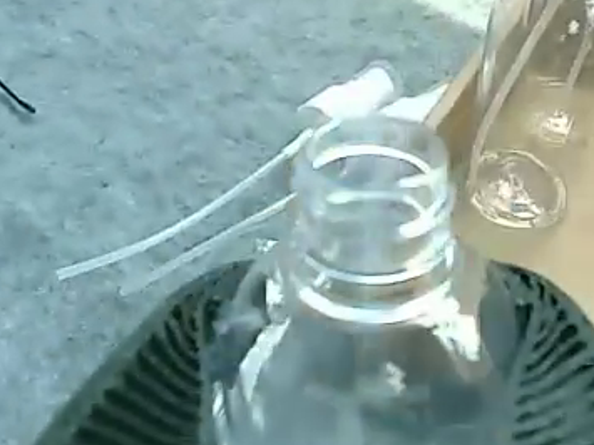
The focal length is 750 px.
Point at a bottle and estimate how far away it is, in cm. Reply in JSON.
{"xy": [355, 414], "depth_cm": 10.5}
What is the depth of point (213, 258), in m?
0.256
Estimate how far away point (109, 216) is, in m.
0.267
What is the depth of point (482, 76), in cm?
25.5
